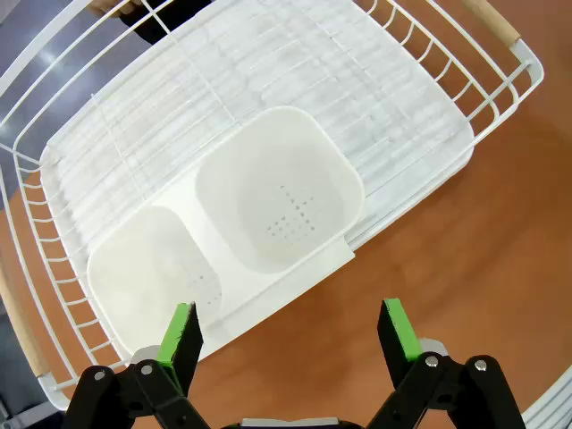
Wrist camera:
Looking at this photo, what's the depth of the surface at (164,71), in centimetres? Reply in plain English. The camera sees the surface at (164,71) at a depth of 32.5 cm.
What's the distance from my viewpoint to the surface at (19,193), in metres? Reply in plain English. The z-distance from the camera to the surface at (19,193) is 0.334 m.
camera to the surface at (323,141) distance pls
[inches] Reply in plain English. The z-distance from the camera to the surface at (323,141) is 6.2 in.
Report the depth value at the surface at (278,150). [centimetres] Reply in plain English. Looking through the camera, the surface at (278,150) is about 15.9 cm away.
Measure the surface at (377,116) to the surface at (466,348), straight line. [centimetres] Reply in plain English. The surface at (466,348) lies at a distance from the surface at (377,116) of about 23.3 cm.
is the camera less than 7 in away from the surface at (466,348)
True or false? False.
